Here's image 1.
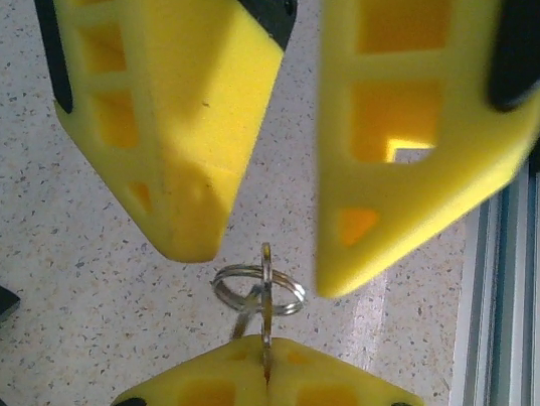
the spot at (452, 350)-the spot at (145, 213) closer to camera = spot at (145, 213)
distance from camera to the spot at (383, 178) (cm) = 5.2
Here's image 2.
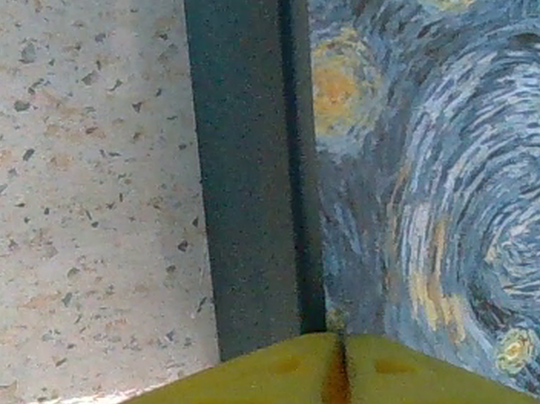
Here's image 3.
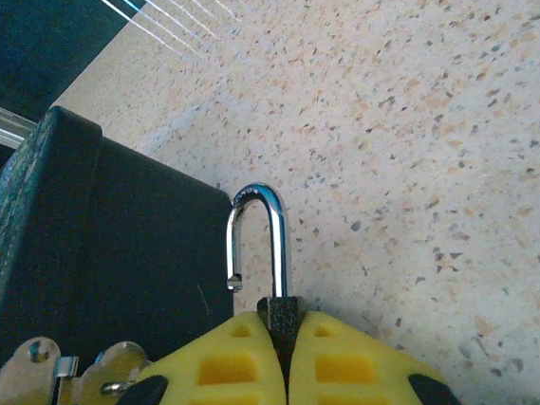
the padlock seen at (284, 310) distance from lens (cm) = 8.5
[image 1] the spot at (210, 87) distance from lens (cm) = 7.7
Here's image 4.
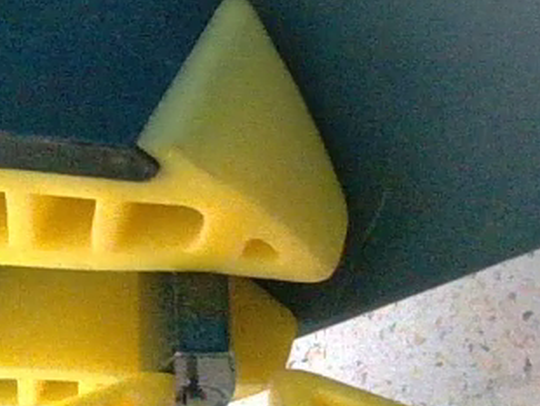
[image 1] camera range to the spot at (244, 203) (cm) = 27.4
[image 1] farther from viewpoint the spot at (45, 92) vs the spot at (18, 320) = spot at (45, 92)
